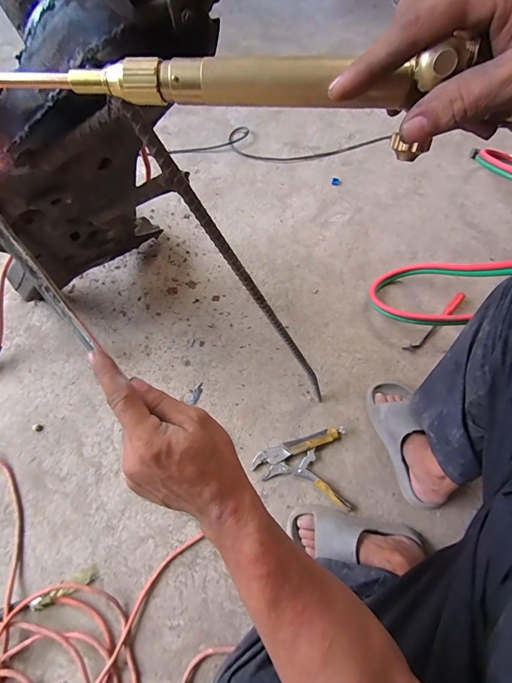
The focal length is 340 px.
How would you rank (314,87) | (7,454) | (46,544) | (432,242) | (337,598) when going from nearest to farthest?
(314,87), (337,598), (46,544), (7,454), (432,242)

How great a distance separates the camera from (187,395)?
0.841m

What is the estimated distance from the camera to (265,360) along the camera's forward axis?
86.6 centimetres

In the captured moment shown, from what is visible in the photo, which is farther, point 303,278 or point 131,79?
point 303,278

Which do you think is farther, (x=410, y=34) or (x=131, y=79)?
(x=131, y=79)

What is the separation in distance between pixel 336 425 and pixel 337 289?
1.192 ft

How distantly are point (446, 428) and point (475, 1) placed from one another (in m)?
0.614

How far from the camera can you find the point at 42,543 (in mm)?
740

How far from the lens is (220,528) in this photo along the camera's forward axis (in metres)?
0.275

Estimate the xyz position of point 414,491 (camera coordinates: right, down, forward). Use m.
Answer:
(0.324, 0.307, 0.702)

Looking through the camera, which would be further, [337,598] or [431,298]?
[431,298]

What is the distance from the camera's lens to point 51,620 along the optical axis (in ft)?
2.213

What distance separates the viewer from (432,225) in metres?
0.983

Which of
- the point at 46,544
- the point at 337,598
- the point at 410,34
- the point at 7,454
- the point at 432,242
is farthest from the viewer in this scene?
the point at 432,242

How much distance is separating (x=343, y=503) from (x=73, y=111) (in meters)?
0.768

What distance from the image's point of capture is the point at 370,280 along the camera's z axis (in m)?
0.932

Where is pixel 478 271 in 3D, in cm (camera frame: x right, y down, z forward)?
(47.5, -14.9, 73.3)

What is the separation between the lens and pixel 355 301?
0.915m

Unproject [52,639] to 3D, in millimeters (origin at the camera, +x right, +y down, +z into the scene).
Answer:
(-383, 563, 648)

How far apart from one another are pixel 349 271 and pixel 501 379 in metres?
0.520

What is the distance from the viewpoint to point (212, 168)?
1.092 meters

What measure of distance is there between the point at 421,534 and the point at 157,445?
2.246 ft

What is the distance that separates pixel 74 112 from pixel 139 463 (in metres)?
0.299
